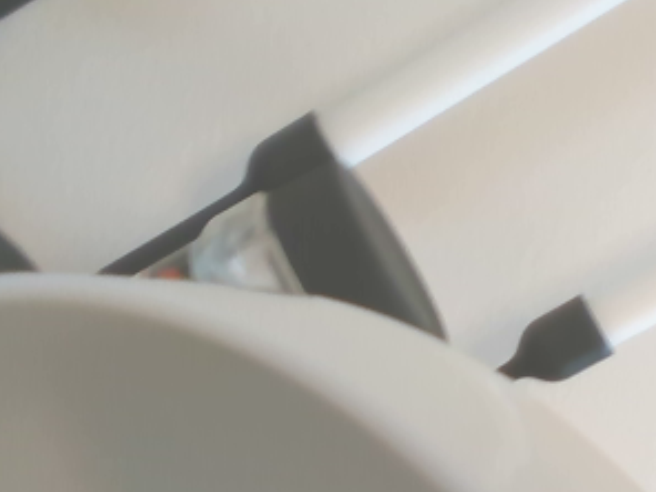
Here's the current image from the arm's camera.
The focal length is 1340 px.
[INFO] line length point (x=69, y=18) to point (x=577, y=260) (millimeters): 231
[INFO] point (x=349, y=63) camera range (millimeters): 561
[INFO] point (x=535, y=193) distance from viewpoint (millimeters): 564
